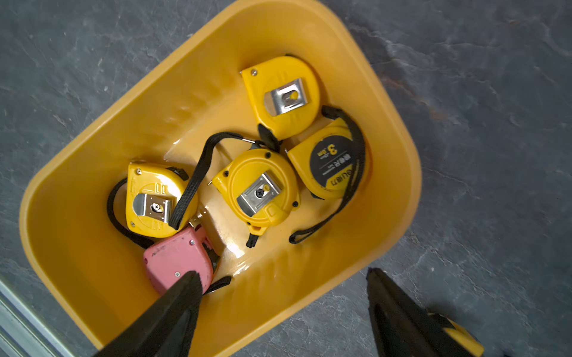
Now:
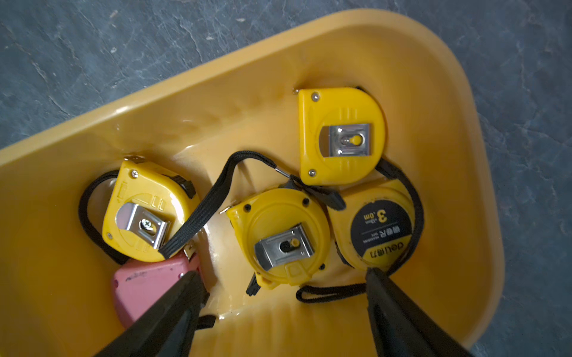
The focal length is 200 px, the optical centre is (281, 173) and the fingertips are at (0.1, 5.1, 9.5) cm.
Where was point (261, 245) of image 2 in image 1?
[242, 198]
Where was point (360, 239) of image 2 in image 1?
[319, 173]
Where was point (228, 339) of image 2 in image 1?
[242, 290]
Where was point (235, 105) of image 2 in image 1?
[199, 99]
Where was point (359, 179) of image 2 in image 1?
[308, 126]
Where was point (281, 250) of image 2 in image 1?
[258, 196]
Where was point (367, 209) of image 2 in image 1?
[319, 147]
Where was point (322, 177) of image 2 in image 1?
[276, 132]
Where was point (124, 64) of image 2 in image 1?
[115, 96]
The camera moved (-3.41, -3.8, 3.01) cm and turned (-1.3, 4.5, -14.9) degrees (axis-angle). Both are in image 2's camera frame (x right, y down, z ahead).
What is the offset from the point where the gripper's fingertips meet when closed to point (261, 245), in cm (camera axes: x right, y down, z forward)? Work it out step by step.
In image 1: (242, 198)
Lens distortion: small
Without the rotation = (242, 198) rotated by (1.3, -4.5, 14.9) degrees = (221, 181)
Parallax in y = 181 − 245 = -64 px
Pixels from centre = 181 − 173 = 8 px
Depth = (focal length × move down − pixels from centre × move ahead) / parallax = (200 × (-3.8) − 8 × 3.01) / (-64) = (-760 − 24.08) / (-64) = -784.08 / (-64) = 12.3 cm
Right of the camera ≈ -1.2 cm
Down from the camera ≈ 4.1 cm
Offset = (right, down, depth) − fingertips = (-1.2, 4.1, 12.3) − (0.1, 5.1, 9.5) = (-1.3, -1.0, 2.8) cm
Is that point where the fingertips would close? no
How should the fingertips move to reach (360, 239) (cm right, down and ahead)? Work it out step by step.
In image 1: (319, 173)
Lens distortion: small
Without the rotation = (319, 173) rotated by (1.3, -4.5, 14.9) degrees = (302, 176)
Parallax in y = 176 − 239 = -63 px
Pixels from centre = 176 − 173 = 3 px
Depth = (focal length × move down − pixels from centre × move ahead) / parallax = (200 × (-3.8) − 3 × 3.01) / (-63) = (-760 − 9.03) / (-63) = -769.03 / (-63) = 12.2 cm
Right of the camera ≈ 4.8 cm
Down from the camera ≈ 3.7 cm
Offset = (right, down, depth) − fingertips = (4.8, 3.7, 12.2) − (0.1, 5.1, 9.5) = (4.7, -1.4, 2.7) cm
Is that point where the fingertips would close? no
